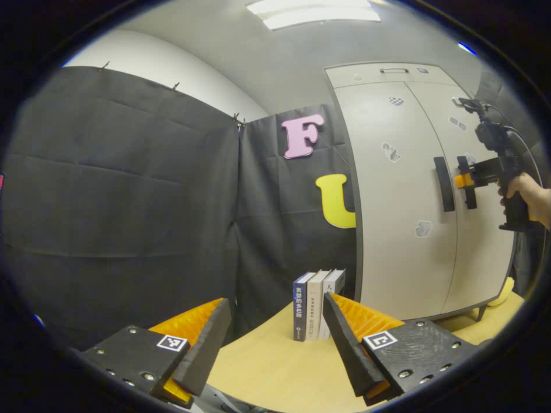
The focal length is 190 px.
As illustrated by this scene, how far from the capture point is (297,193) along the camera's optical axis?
3.539 feet

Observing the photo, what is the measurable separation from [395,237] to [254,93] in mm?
2717

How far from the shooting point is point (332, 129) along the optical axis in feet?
3.444

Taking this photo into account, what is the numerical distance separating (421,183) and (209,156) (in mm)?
1029

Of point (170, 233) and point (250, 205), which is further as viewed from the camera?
point (250, 205)

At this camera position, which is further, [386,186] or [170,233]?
[170,233]

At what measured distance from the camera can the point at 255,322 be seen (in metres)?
1.082

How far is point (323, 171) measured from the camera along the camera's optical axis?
1.039m

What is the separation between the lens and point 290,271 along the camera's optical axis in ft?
3.446

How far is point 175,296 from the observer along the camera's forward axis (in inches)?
26.71

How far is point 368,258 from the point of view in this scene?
417 millimetres

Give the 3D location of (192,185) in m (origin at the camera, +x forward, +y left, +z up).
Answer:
(0.878, 0.419, 0.124)

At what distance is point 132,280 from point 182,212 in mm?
432

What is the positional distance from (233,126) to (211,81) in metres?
0.950

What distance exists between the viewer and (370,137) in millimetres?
434

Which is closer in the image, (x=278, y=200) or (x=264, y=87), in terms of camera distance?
(x=278, y=200)

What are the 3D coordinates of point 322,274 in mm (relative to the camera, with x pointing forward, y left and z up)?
(614, -169, -276)
